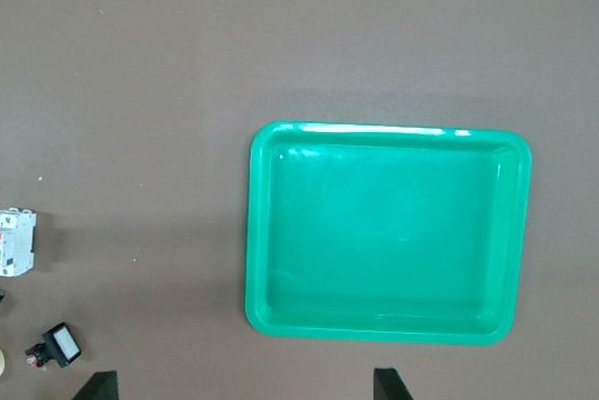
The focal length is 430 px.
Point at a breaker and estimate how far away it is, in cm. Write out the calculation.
Location: (1, 244)
Edges: (3, 211), (3, 276)
Size in the image = 276 − 211 = 65 px
Actual size ≈ 7.9 cm
Distance = focal length × actual size ÷ size in the image = 430 × 7.9 ÷ 65 = 52.3 cm
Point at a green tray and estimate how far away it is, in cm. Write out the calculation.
Location: (385, 229)
Edges: (249, 227), (522, 239)
Size in the image = √((522 − 249)² + (239 − 227)²) = 273 px
Actual size ≈ 33.2 cm
Distance = focal length × actual size ÷ size in the image = 430 × 33.2 ÷ 273 = 52.3 cm
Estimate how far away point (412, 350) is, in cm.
56.3
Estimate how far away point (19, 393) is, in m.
0.587
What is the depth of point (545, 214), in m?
0.537
